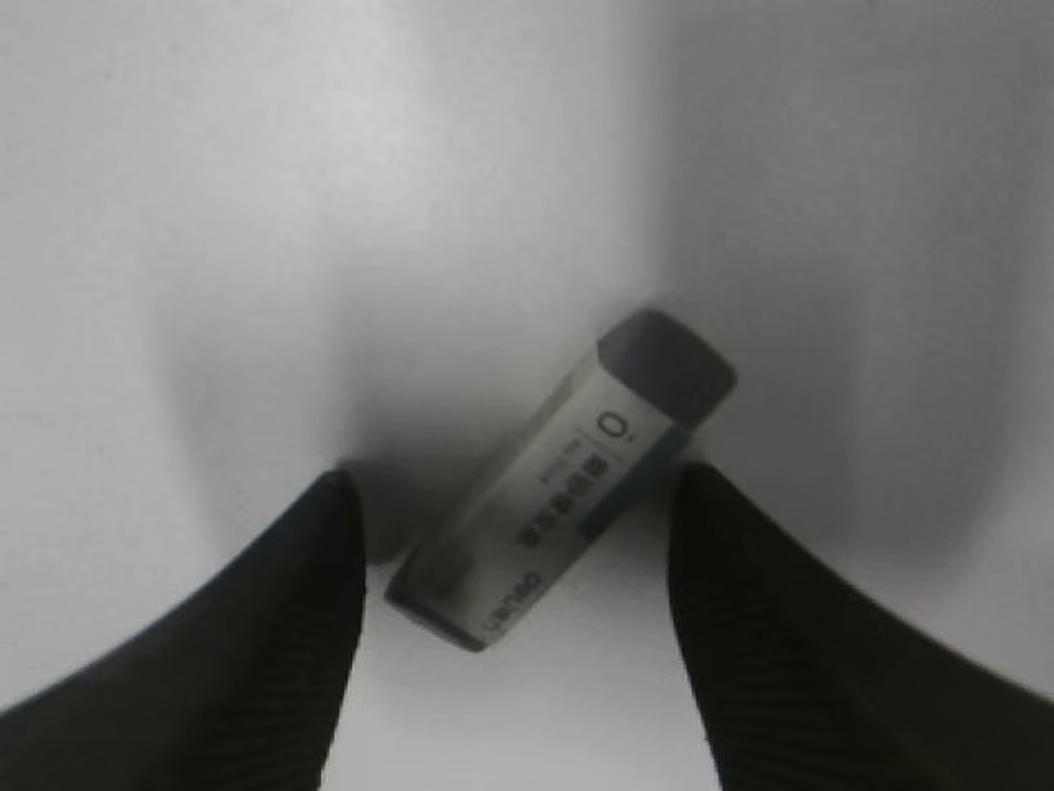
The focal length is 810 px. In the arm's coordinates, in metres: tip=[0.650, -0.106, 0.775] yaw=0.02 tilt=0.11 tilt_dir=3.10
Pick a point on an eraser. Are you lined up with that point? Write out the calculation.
Eraser: at (565, 500)
Where the gripper would land: (522, 535)
Error right in the picture: about 0.006 m
Error up in the picture: about 0.010 m
Picture right, in the arm's axes = (cos(yaw), sin(yaw)) = (cos(0.02), sin(0.02)) = (1.000, 0.020)
Picture up, in the arm's axes = (-sin(yaw), cos(yaw)) = (-0.020, 1.000)
Move = error right * picture right + error up * picture up = 0.006 * (1.000, 0.020) + 0.010 * (-0.020, 1.000) = (0.006, 0.010) m
Goal = tip + move = (0.650, -0.106) + (0.006, 0.010) = (0.656, -0.096) m
Length of the move = sqrt(0.006^2 + 0.010^2) = 0.012 m
Lined up (within 0.02 m)? 0.012 < 0.02, so yes
